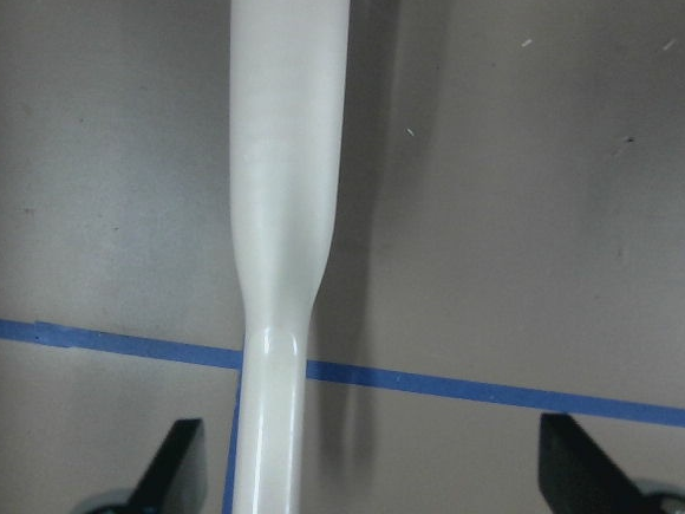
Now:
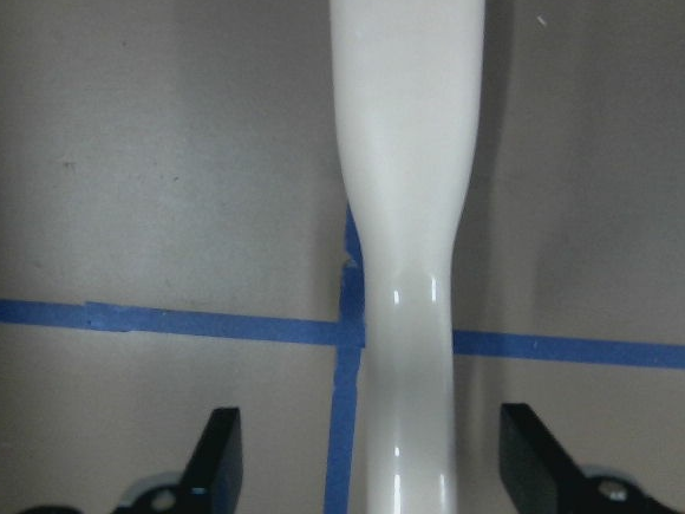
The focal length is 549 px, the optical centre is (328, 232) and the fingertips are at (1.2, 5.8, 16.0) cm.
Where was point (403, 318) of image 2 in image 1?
[269, 367]
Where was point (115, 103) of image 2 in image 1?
[70, 165]
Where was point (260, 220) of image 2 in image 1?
[182, 266]
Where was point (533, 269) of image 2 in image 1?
[399, 318]
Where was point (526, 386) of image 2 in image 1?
[391, 413]
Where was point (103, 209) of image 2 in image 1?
[55, 248]
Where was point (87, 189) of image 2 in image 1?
[43, 231]
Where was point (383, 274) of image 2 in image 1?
[257, 331]
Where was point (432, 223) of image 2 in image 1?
[296, 294]
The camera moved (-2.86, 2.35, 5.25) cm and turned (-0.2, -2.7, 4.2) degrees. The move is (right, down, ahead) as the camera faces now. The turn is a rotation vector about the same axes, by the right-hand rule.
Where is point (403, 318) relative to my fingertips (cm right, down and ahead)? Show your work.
In image 1: (269, 367)
Lens distortion: small
Corrected for the turn = (269, 367) rotated by (0.2, 2.7, -4.2) degrees = (305, 367)
Parallax in x = 305 - 403 = -98 px
Pixels from centre = 305 - 328 = -23 px
Depth = (focal length · move right - pixels from centre · move ahead) / parallax = (549 · (-2.86) - (-23) · 5.25) / (-98) = (-1570.14 - (-120.75)) / (-98) = -1449.39 / (-98) = 14.8 cm
Right of the camera = (x - centre x) · depth / focal length = (403 - 328) · 14.8 / 549 = 2.0 cm
Down from the camera = (y - centre y) · depth / focal length = (318 - 232) · 14.8 / 549 = 2.3 cm
Offset = (right, down, depth) - fingertips = (2.0, 2.3, 14.8) - (1.2, 5.8, 16.0) = (0.8, -3.5, -1.2) cm
Between the fingers? no
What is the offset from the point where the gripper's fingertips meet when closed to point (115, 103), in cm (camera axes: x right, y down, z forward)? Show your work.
In image 1: (70, 165)
Lens distortion: small
Corrected for the turn = (70, 165) rotated by (0.2, 2.7, -4.2) degrees = (97, 182)
Parallax in y = 182 - 103 = 79 px
Pixels from centre = 182 - 232 = -50 px
Depth = (focal length · move down - pixels from centre · move ahead) / parallax = (549 · 2.35 - (-50) · 5.25) / 79 = (1290.15 - (-262.5)) / 79 = 1552.65 / 79 = 19.7 cm
Right of the camera = (x - centre x) · depth / focal length = (115 - 328) · 19.7 / 549 = -7.6 cm
Down from the camera = (y - centre y) · depth / focal length = (103 - 232) · 19.7 / 549 = -4.6 cm
Offset = (right, down, depth) - fingertips = (-7.6, -4.6, 19.7) - (1.2, 5.8, 16.0) = (-8.8, -10.4, 3.7) cm
Between the fingers? no
